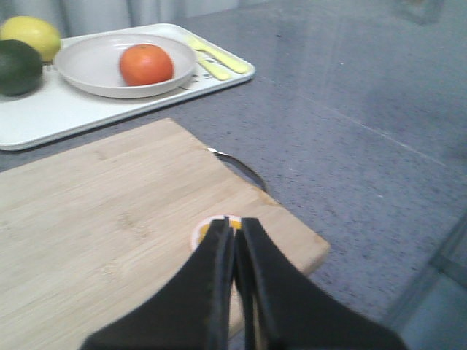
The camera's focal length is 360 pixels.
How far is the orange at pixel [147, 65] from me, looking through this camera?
46 cm.

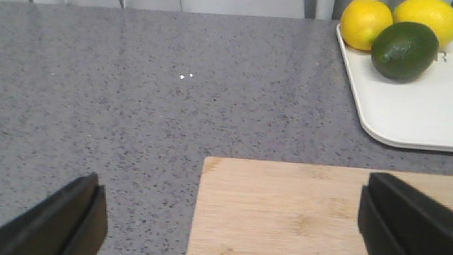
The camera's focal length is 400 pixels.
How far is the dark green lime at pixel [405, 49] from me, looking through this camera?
44 cm.

